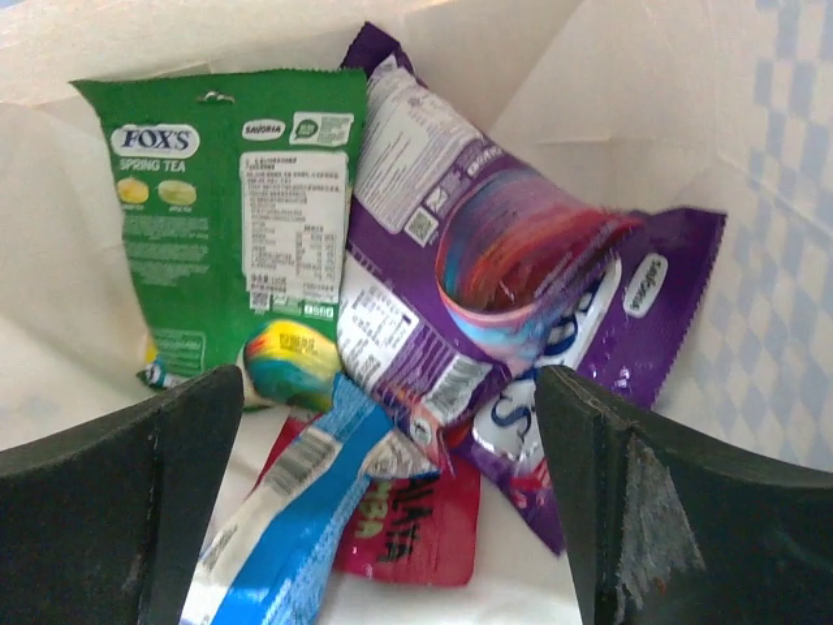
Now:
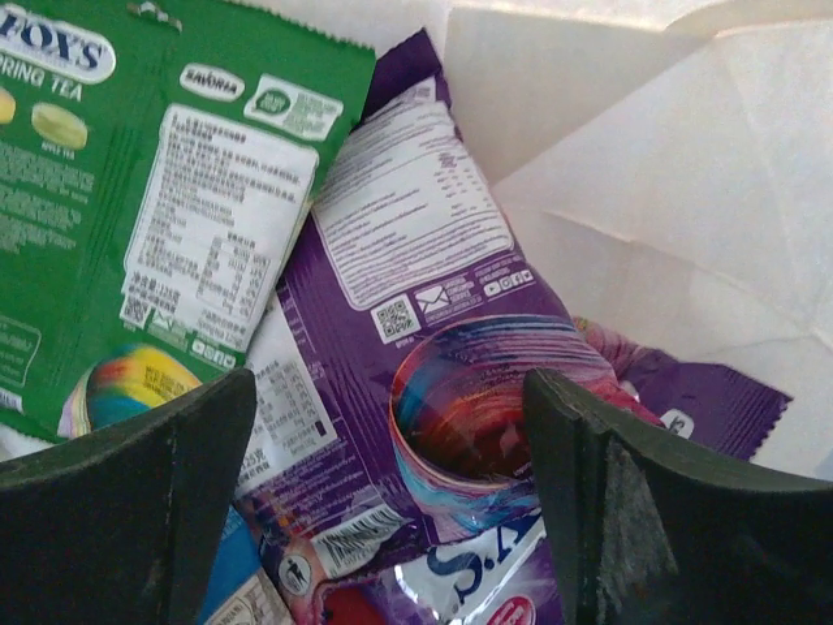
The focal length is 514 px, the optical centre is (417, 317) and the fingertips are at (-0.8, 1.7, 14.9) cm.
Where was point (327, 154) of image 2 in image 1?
[352, 151]
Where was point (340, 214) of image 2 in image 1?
[363, 176]
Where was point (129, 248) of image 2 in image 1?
[243, 259]
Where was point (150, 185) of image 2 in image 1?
[244, 213]
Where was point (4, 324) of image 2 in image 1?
[180, 336]
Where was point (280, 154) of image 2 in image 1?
[321, 162]
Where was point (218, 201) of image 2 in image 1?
[290, 207]
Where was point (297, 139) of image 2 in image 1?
[329, 148]
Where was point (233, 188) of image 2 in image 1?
[298, 195]
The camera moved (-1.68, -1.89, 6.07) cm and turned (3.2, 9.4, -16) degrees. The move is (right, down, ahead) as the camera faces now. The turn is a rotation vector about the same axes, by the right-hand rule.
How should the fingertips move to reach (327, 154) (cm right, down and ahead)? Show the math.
Same point in image 1: (352, 151)
Lens distortion: small
Without the rotation = (352, 151) rotated by (-3.2, -9.4, 16) degrees = (312, 155)
Parallax in x = 312 − 327 = -15 px
Pixels from centre = 312 − 417 = -105 px
Depth = (focal length × move right − pixels from centre × move ahead) ÷ parallax = (514 × (-1.68) − (-105) × 6.07) ÷ (-15) = (-863.52 − (-637.35)) ÷ (-15) = -226.17 ÷ (-15) = 15.1 cm
Right of the camera = (x − centre x) × depth ÷ focal length = (327 − 417) × 15.1 ÷ 514 = -2.6 cm
Down from the camera = (y − centre y) × depth ÷ focal length = (154 − 317) × 15.1 ÷ 514 = -4.8 cm
Offset = (right, down, depth) − fingertips = (-2.6, -4.8, 15.1) − (-0.8, 1.7, 14.9) = (-1.8, -6.5, 0.2) cm
Between the fingers? no
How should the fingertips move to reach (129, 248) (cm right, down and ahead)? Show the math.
Same point in image 1: (243, 259)
Lens distortion: small
Without the rotation = (243, 259) rotated by (-3.2, -9.4, 16) degrees = (166, 224)
Parallax in x = 166 − 129 = 37 px
Pixels from centre = 166 − 417 = -251 px
Depth = (focal length × move right − pixels from centre × move ahead) ÷ parallax = (514 × (-1.68) − (-251) × 6.07) ÷ 37 = (-863.52 − (-1523.57)) ÷ 37 = 660.05 ÷ 37 = 17.8 cm
Right of the camera = (x − centre x) × depth ÷ focal length = (129 − 417) × 17.8 ÷ 514 = -10.0 cm
Down from the camera = (y − centre y) × depth ÷ focal length = (248 − 317) × 17.8 ÷ 514 = -2.4 cm
Offset = (right, down, depth) − fingertips = (-10.0, -2.4, 17.8) − (-0.8, 1.7, 14.9) = (-9.2, -4.1, 2.9) cm
Between the fingers? no
